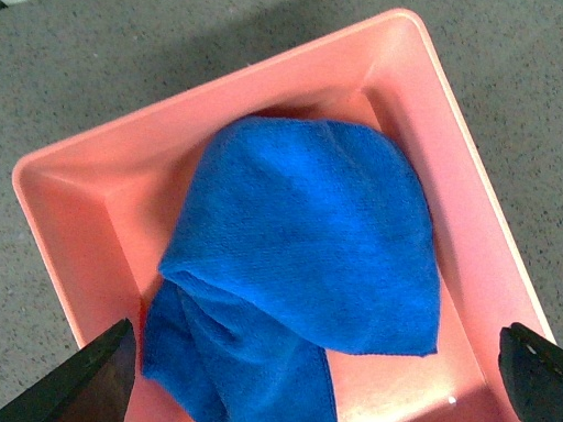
direct distance the spot at pixel x=429, y=97–the towel near x=301, y=280 (m): 0.13
sensor-to-towel near x=301, y=280 distance (m): 0.27
the spot at pixel x=540, y=315 depth from viewpoint (m): 0.23
spatial distance the spot at pixel x=279, y=71 to the spot at pixel x=540, y=315 (m): 0.20
the spot at pixel x=301, y=197 depth (m): 0.28
the spot at pixel x=190, y=367 depth (from camera) (m): 0.31
